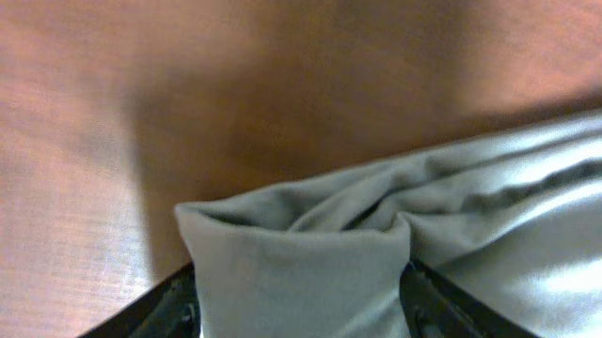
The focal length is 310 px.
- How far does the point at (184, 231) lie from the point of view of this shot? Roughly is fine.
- approximately 0.09 meters
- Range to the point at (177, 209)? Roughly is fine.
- approximately 0.09 meters
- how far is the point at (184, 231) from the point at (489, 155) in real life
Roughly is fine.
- approximately 0.10 meters
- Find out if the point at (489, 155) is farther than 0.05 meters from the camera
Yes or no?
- yes
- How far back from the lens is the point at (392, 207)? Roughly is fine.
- approximately 0.10 meters
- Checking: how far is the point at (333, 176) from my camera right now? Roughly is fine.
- approximately 0.09 meters
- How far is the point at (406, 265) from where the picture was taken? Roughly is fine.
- approximately 0.09 meters
